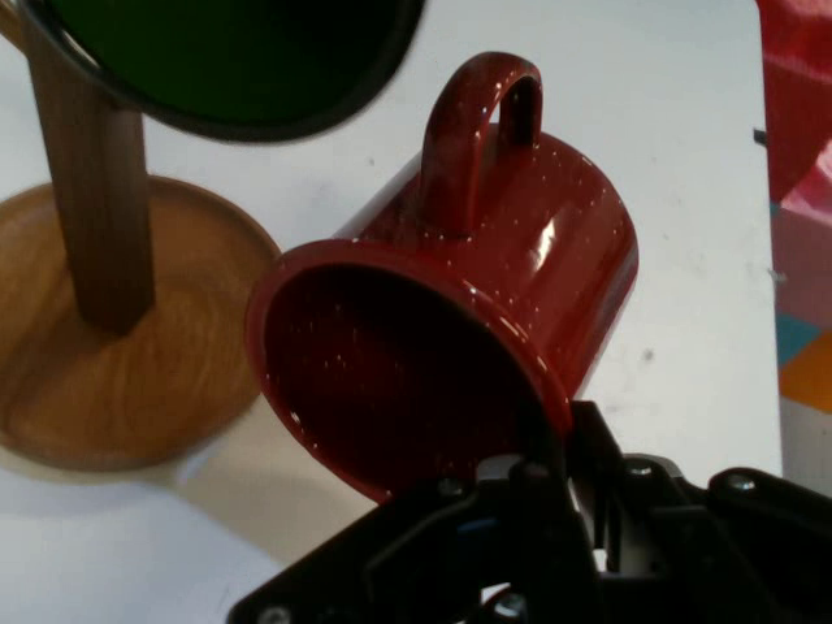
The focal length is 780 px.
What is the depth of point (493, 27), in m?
0.539
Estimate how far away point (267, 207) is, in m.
0.406
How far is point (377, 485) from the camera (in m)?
0.219
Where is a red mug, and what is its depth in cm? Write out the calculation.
Position in the image: (382, 389)
Edges: (317, 457), (594, 166)
Size in the image = sqrt((594 - 317)**2 + (457 - 166)**2) = 402 px
Real size ~ 10.9 cm
Distance from the camera = focal length * real size / size in the image = 780 * 10.9 / 402 = 21.1 cm
